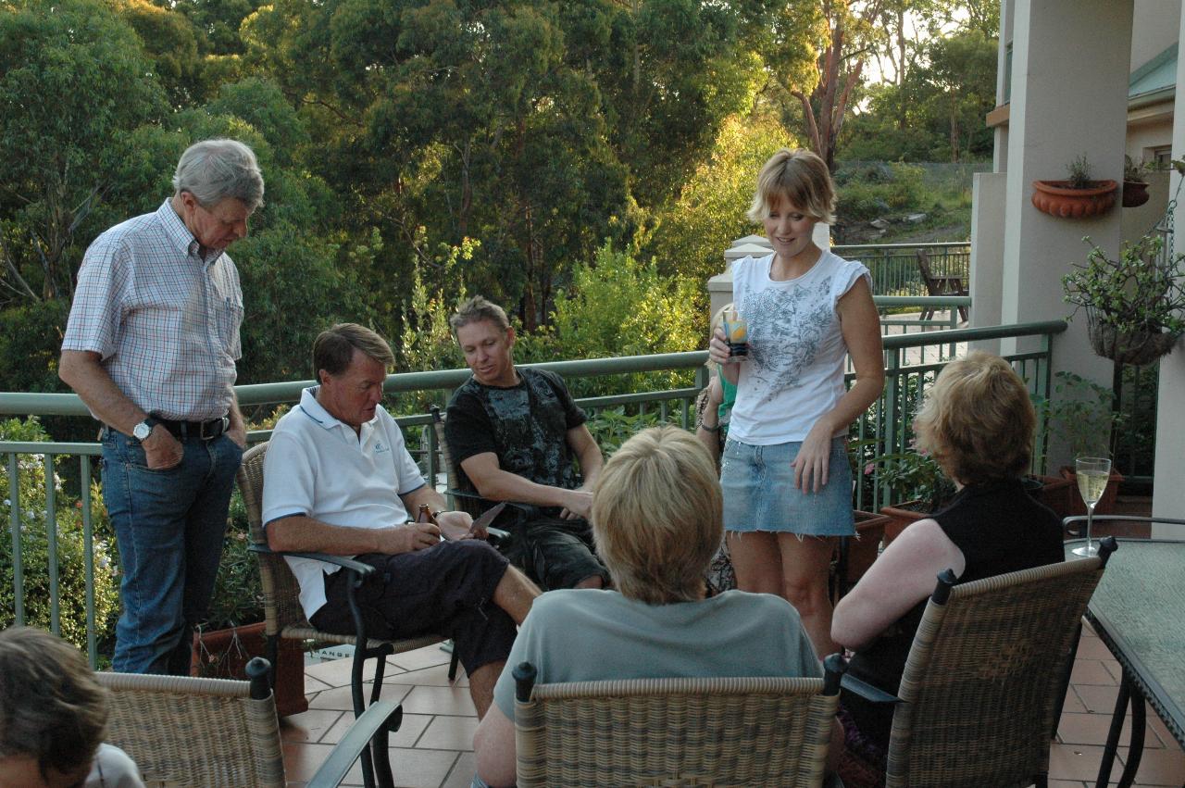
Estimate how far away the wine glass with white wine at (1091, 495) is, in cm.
295.5
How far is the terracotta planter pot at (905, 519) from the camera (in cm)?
431.6
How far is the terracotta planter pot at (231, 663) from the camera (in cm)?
315.4
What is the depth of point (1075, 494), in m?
5.207
